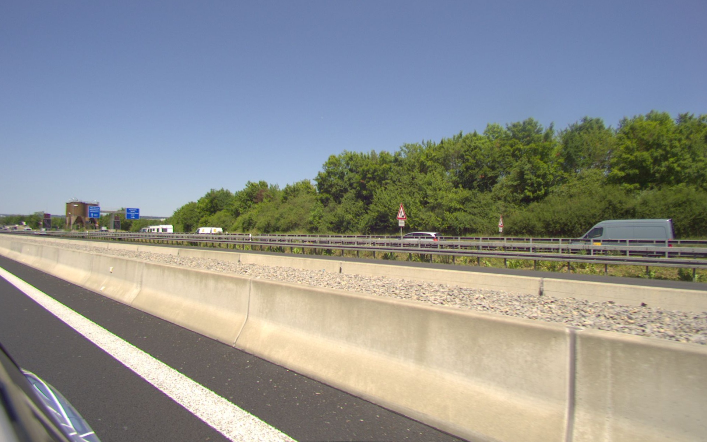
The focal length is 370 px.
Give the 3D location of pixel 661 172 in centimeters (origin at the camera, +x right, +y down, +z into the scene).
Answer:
(2782, -406, 3263)

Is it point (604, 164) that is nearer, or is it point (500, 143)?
point (604, 164)

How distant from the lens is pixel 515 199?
131 ft

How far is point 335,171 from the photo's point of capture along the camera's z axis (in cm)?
5976

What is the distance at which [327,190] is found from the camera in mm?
61412

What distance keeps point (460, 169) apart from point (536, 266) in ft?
96.6

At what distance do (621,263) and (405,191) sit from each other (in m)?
34.1

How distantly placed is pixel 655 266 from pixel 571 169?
31.8 meters

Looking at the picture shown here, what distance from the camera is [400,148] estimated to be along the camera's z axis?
5328cm

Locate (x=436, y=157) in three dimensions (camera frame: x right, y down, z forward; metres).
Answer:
(11.70, -8.09, 48.77)

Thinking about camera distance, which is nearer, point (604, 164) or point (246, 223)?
point (604, 164)

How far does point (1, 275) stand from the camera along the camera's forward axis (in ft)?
38.3

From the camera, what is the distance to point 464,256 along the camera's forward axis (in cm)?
1858

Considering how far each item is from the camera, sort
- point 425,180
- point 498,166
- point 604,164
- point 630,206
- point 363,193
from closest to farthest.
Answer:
point 630,206, point 604,164, point 498,166, point 425,180, point 363,193

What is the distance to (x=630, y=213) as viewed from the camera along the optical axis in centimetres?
3097

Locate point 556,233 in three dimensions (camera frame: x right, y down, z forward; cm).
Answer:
(1981, 125, 3492)

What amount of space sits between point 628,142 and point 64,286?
40698 millimetres

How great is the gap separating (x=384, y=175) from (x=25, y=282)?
4636 centimetres

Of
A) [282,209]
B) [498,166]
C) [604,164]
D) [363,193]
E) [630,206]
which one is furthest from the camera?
[282,209]

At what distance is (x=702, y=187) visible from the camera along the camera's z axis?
98.8 feet

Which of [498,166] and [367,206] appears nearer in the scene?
[498,166]

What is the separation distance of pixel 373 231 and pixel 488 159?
1723 centimetres

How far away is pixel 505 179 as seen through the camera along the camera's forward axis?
41673mm
